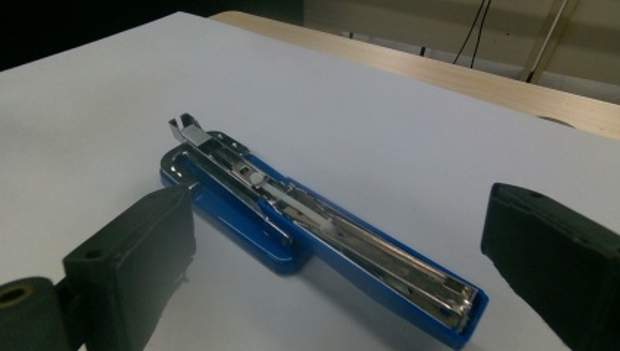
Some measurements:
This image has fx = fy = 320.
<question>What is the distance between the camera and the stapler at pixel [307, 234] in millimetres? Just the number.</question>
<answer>157</answer>
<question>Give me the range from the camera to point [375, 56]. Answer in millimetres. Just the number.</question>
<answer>414</answer>
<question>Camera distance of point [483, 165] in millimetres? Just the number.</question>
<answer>226</answer>
